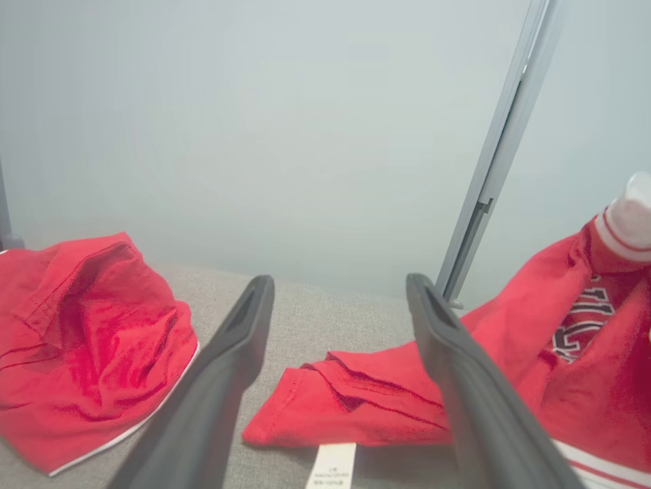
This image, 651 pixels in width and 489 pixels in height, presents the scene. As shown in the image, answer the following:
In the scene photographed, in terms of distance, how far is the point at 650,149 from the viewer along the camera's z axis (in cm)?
65.6

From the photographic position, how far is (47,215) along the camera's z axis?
72.5cm

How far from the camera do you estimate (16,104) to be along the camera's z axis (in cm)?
64.6

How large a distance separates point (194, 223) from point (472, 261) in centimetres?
63.5

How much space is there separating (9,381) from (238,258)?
542 millimetres

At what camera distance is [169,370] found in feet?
0.85

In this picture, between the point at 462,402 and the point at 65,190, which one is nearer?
the point at 462,402

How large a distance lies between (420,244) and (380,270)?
109mm

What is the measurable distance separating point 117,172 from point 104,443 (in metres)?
0.62

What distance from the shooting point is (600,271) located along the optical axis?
9.73 inches

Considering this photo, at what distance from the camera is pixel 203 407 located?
0.210ft

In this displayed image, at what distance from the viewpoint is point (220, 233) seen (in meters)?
0.74

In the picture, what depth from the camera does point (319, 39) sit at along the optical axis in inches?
23.94

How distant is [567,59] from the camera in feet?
2.02

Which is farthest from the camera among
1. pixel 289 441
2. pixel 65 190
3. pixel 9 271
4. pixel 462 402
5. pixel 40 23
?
pixel 65 190

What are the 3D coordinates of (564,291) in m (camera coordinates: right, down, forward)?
(0.169, 0.033, 0.221)

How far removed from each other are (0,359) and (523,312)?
0.36m

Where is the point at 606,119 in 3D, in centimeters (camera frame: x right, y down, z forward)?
(58.2, -26.1, 64.5)

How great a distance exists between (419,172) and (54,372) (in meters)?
0.65

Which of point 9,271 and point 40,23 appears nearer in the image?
point 9,271

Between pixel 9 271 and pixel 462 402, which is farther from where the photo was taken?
pixel 9 271

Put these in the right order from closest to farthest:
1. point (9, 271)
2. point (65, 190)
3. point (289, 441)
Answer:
point (289, 441)
point (9, 271)
point (65, 190)

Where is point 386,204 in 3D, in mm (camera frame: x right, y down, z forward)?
(133, -87, 714)
